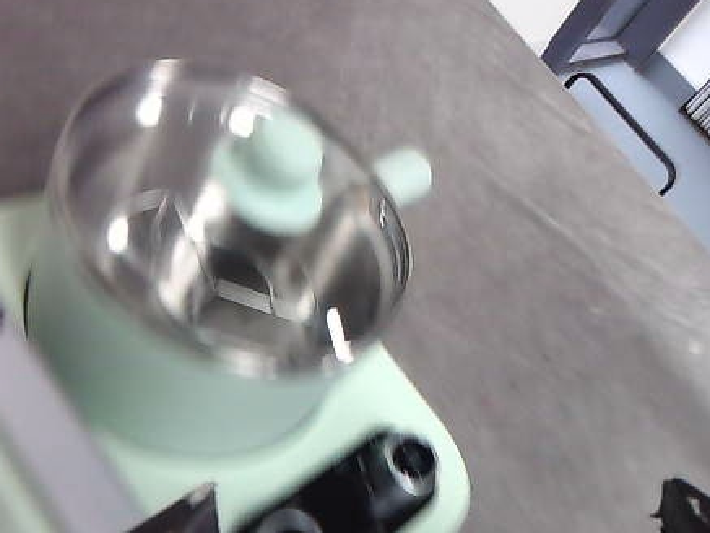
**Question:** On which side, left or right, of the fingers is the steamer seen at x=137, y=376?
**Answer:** Left.

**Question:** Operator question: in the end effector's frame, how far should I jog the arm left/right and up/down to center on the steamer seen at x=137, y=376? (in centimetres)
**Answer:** Left by 12 centimetres; down by 5 centimetres.

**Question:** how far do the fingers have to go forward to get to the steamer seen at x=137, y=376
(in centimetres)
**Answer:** Roughly 16 centimetres.

